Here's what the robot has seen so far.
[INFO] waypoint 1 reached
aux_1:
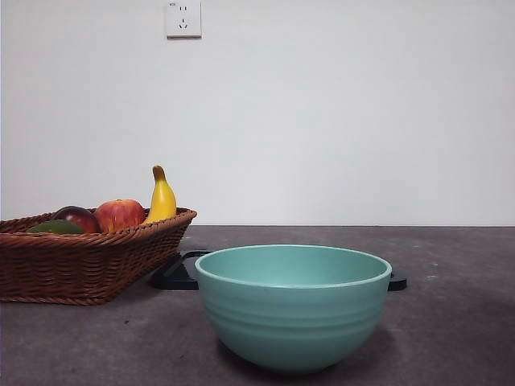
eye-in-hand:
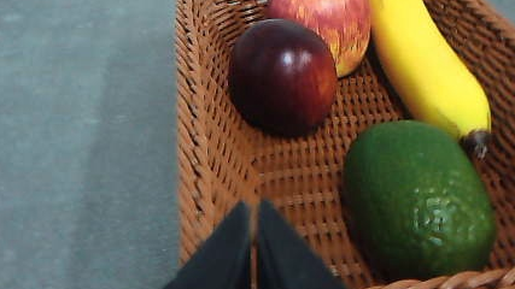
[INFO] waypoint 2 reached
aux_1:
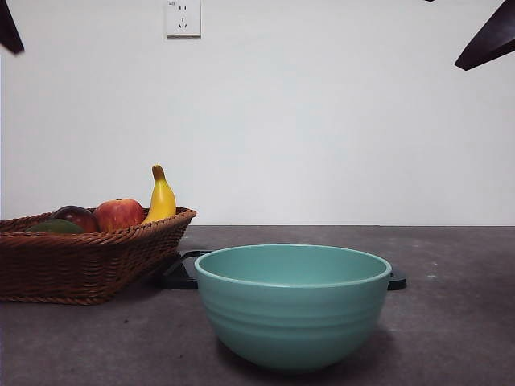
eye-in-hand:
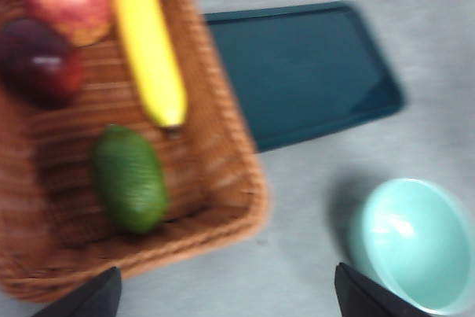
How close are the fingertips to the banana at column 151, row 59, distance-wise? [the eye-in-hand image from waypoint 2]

approx. 23.8 centimeters

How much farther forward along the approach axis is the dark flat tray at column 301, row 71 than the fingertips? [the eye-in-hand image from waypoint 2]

approx. 32.1 centimeters

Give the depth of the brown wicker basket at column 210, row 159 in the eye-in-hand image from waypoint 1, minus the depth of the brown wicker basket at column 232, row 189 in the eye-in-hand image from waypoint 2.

-6.5 centimeters

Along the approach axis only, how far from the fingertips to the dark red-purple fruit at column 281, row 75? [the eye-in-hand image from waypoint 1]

approx. 17.6 centimeters

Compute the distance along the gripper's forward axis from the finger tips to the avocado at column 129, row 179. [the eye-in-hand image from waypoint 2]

approx. 14.0 centimeters

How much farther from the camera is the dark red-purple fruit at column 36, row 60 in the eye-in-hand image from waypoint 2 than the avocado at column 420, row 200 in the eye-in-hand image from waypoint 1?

3.7 centimeters

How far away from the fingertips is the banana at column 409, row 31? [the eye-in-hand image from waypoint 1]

approx. 24.7 centimeters

